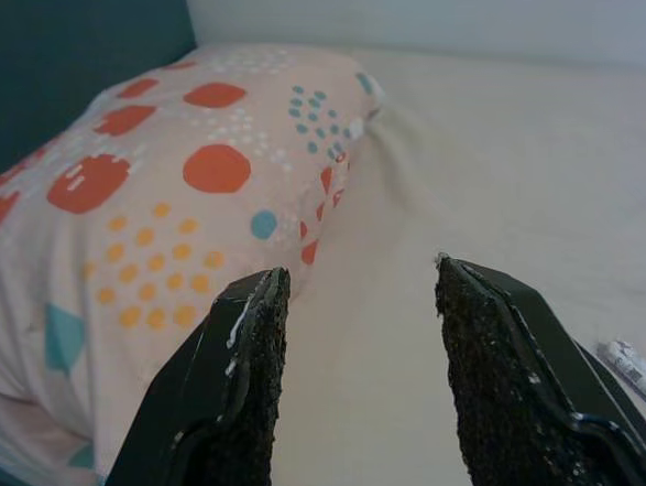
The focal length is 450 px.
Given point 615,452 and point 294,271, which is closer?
point 615,452

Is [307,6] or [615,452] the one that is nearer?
[615,452]

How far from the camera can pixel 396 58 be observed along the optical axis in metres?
0.901

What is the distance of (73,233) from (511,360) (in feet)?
1.236

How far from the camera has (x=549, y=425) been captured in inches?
2.45

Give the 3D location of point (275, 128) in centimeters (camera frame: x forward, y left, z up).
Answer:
(46.8, 5.0, 12.0)

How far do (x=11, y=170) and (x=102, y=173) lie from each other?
118 mm

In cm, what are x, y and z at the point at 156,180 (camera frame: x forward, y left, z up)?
(39.5, 14.8, 5.6)

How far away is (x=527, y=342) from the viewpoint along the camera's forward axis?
0.230ft

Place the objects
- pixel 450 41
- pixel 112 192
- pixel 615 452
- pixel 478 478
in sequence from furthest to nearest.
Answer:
pixel 450 41 → pixel 112 192 → pixel 478 478 → pixel 615 452

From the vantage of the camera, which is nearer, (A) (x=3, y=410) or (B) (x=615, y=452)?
(B) (x=615, y=452)

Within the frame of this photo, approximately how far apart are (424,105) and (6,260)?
657mm

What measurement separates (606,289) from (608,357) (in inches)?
3.72

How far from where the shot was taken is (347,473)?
0.372 meters

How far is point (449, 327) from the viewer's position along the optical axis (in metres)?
0.104

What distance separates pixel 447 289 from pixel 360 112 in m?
0.540

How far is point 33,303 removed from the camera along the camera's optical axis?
0.346m

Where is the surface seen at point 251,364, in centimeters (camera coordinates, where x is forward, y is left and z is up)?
(7.3, 1.2, -2.0)

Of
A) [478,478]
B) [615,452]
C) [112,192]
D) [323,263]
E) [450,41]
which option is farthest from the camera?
[450,41]

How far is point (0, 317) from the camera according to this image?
13.89 inches

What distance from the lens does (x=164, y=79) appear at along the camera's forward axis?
52.3 centimetres

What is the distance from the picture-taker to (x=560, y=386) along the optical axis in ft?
0.206

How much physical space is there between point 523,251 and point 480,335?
19.58 inches
